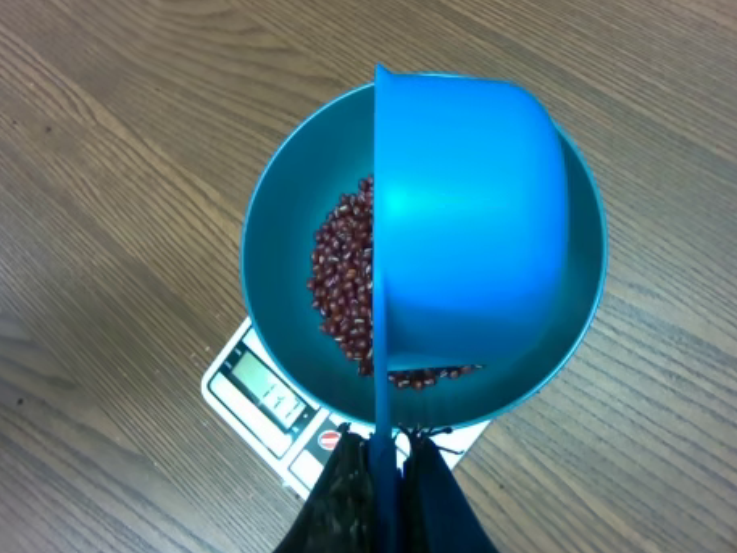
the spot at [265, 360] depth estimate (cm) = 33
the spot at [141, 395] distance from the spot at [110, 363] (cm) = 3
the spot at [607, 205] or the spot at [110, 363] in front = spot at [607, 205]
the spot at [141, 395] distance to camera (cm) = 36
